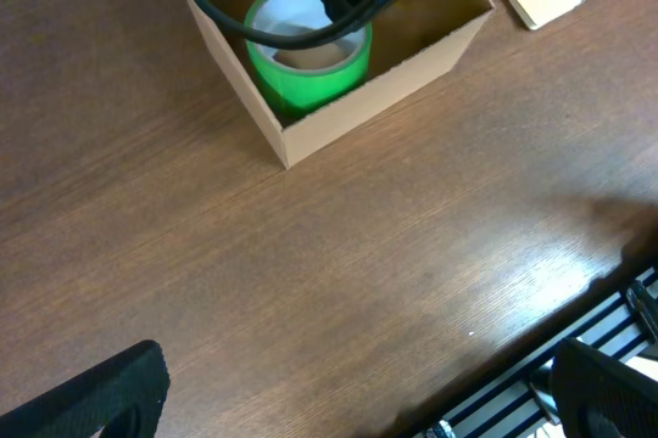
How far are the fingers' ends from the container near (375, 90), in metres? 0.253
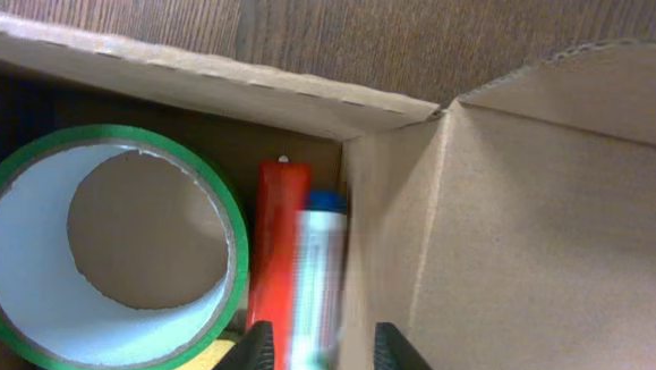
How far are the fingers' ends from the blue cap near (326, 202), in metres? 0.070
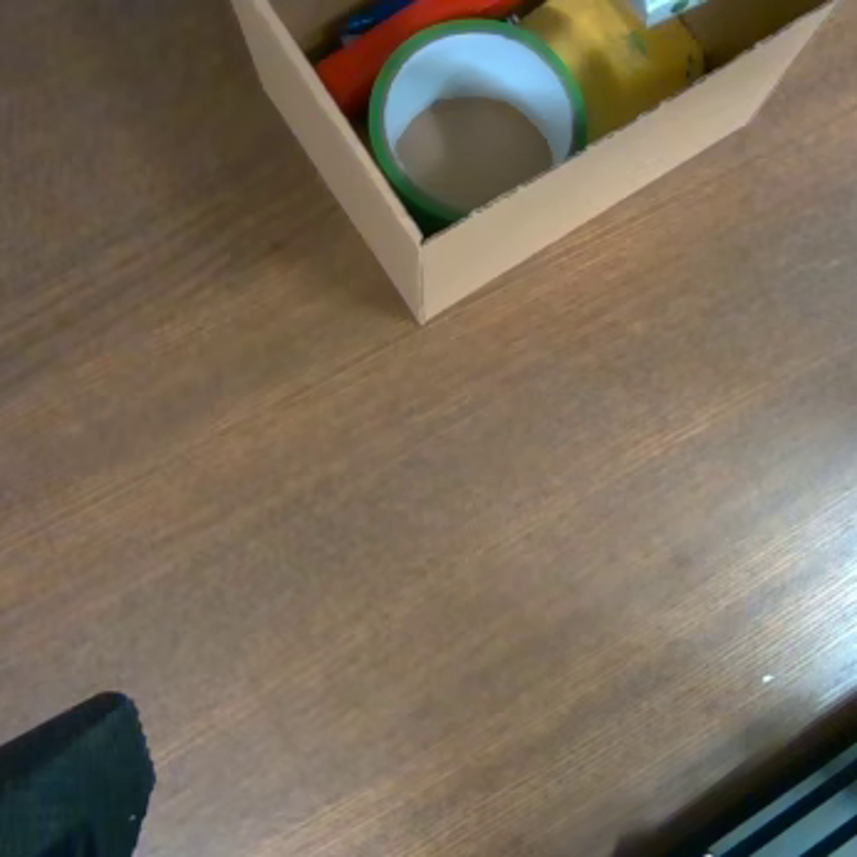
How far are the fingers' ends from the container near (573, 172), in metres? 0.238
